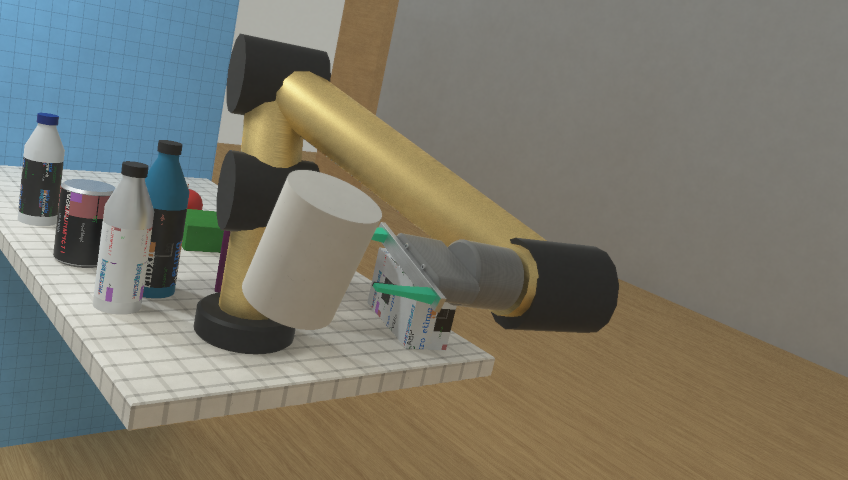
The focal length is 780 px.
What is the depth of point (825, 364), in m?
3.63
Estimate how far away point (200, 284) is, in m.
1.11
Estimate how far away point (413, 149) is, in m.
0.86
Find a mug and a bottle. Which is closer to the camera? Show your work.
Mug: at (310, 250), depth: about 60.0 cm
Bottle: at (166, 220), depth: about 100.3 cm
Comparison: 60.0 < 100.3
Closer: mug
